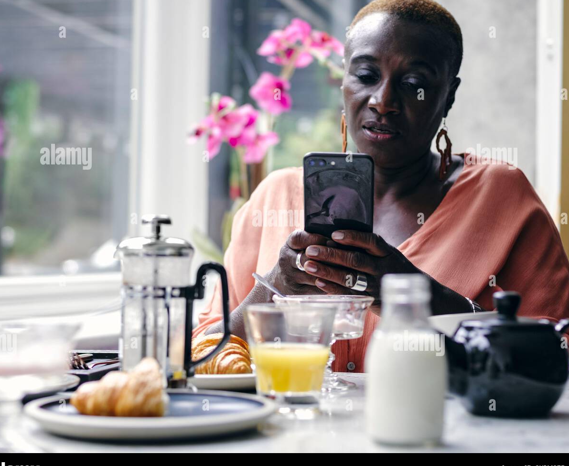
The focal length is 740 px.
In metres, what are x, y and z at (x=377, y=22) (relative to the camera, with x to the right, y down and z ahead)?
(0.21, -0.48, 1.69)

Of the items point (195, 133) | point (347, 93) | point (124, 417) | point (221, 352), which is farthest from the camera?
point (195, 133)

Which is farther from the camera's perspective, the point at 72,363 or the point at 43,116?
the point at 43,116

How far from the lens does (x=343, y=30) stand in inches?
130

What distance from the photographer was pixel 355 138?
5.67 ft

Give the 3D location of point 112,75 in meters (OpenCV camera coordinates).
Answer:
(-0.64, -0.59, 2.78)

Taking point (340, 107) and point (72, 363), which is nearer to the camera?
point (72, 363)

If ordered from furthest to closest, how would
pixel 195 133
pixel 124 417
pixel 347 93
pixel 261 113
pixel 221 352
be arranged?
pixel 261 113, pixel 195 133, pixel 347 93, pixel 221 352, pixel 124 417

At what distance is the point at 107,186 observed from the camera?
2.77 m

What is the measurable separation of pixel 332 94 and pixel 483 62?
645 millimetres

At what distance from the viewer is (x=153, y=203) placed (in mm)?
2817

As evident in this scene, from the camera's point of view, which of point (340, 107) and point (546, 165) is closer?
point (546, 165)

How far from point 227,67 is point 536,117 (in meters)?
1.25

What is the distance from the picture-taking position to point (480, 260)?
1661 mm

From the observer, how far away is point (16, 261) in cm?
232

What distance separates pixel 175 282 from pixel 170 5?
2165 millimetres

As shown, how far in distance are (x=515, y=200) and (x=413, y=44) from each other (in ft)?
1.43

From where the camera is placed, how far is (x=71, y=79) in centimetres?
258

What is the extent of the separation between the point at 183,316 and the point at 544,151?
188 centimetres

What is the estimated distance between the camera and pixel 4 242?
2.29 metres

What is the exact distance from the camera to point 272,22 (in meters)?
3.15

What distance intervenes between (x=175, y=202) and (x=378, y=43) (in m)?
1.41

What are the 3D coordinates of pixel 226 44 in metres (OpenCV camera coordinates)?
(-0.24, -0.78, 3.08)
